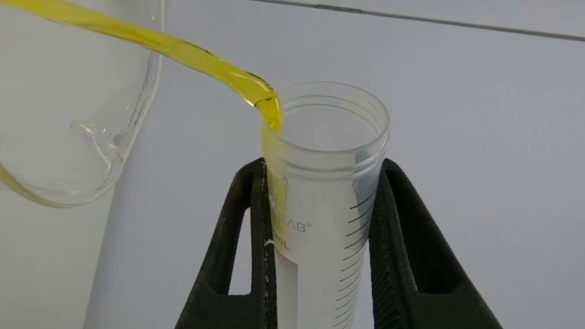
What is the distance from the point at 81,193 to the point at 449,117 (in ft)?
1.044

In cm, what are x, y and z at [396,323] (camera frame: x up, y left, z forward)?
(-4.2, -2.7, 10.5)

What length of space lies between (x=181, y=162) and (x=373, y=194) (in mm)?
245

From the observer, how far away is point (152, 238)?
34.3cm

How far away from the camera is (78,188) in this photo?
0.921ft

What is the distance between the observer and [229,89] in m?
0.381

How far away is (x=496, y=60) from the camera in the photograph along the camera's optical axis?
396 mm

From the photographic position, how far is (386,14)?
0.407 metres

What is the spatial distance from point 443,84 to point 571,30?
0.142 m

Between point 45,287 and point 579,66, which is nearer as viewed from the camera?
point 45,287

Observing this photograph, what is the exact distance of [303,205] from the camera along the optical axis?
15.0cm

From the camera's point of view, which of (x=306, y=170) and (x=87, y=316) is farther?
(x=87, y=316)

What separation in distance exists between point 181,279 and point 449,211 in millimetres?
240

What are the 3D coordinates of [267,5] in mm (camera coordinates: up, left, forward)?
(156, 25, 405)

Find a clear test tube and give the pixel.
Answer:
(322, 207)

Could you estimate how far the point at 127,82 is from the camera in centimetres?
34.2

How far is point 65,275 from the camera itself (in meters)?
0.273

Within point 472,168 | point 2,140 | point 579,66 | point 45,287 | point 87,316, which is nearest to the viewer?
point 2,140
